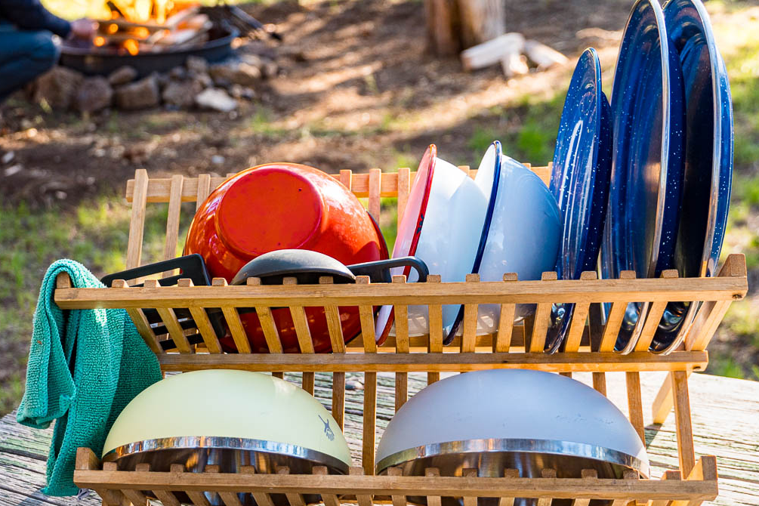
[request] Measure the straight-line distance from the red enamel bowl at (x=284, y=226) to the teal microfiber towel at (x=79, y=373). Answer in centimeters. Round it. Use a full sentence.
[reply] distance from the red enamel bowl at (x=284, y=226) to the teal microfiber towel at (x=79, y=373) is roughly 18 cm
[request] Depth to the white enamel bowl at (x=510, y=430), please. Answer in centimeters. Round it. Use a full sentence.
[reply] The white enamel bowl at (x=510, y=430) lies at roughly 74 cm from the camera.
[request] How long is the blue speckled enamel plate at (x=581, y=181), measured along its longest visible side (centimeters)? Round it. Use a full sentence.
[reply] Measured end to end, the blue speckled enamel plate at (x=581, y=181) is approximately 23 cm.
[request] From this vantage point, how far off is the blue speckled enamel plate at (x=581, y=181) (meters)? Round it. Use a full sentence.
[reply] From the lens, the blue speckled enamel plate at (x=581, y=181) is about 0.86 m away.
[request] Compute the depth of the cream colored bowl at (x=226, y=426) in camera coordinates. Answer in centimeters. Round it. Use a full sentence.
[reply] The cream colored bowl at (x=226, y=426) is at a depth of 75 cm.
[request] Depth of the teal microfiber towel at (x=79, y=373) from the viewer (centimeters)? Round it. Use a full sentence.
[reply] Measured from the camera, the teal microfiber towel at (x=79, y=373) is 81 cm away.
